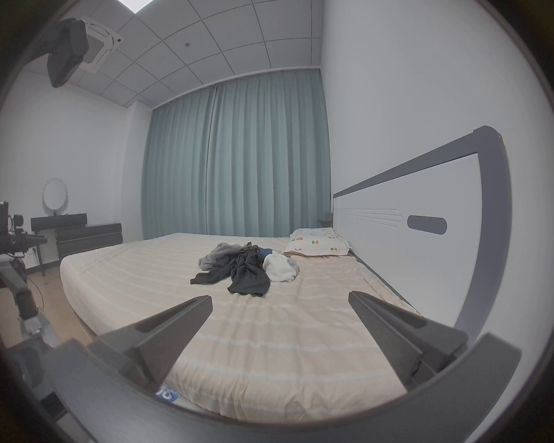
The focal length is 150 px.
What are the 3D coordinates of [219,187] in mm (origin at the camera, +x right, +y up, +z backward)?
(-802, 478, -1999)

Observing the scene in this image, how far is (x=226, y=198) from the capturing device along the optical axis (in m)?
2.00

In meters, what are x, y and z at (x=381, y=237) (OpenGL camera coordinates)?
(0.435, -0.064, -0.542)

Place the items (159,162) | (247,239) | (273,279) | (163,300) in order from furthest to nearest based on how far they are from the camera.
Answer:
(159,162)
(247,239)
(273,279)
(163,300)

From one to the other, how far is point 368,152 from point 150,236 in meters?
3.35

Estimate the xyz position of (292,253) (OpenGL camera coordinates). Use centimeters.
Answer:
(10.1, -19.8, -93.7)

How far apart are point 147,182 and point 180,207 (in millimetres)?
1066

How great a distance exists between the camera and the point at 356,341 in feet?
0.86

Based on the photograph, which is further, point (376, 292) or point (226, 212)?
point (226, 212)

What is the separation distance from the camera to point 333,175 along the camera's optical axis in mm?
1580

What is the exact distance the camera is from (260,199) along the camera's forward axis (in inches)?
75.91

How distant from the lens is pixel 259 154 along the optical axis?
187.3 cm

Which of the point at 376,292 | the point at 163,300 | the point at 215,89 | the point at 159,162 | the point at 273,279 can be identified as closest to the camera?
the point at 163,300

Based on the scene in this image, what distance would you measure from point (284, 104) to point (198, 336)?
8.001 ft

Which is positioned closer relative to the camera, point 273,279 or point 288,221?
point 273,279

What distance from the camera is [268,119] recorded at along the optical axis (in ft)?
5.95

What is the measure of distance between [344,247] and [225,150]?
195.3cm

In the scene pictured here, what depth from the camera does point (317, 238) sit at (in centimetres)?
99.1

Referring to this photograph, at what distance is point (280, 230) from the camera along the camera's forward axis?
6.320 ft

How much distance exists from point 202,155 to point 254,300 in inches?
88.18

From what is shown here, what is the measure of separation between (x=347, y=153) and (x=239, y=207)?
4.755 ft

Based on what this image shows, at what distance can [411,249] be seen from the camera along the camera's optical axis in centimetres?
34.2

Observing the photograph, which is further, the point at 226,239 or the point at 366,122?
the point at 226,239
